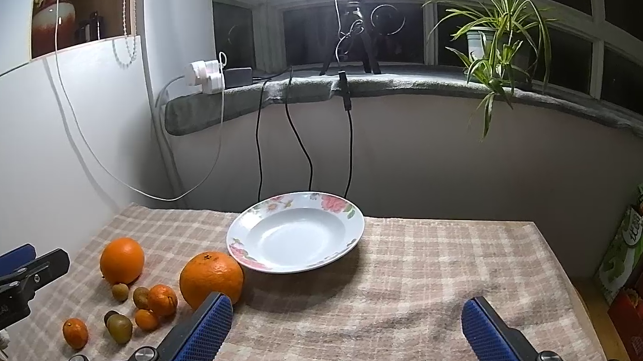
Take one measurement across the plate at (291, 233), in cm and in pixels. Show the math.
True size ≈ 17.5 cm
Opposite edges: (226, 244), (363, 221)
Size in the image = √((363 - 226)² + (244 - 221)²) = 139 px
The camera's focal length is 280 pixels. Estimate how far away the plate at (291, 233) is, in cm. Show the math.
Depth = focal length × true size / size in the image = 280 × 17.5 / 139 = 35.3 cm
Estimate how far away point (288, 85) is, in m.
0.458
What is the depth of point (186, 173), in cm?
61.0
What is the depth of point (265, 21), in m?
0.976
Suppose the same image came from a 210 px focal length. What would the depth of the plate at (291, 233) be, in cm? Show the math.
Depth = focal length × true size / size in the image = 210 × 17.5 / 139 = 26.4 cm
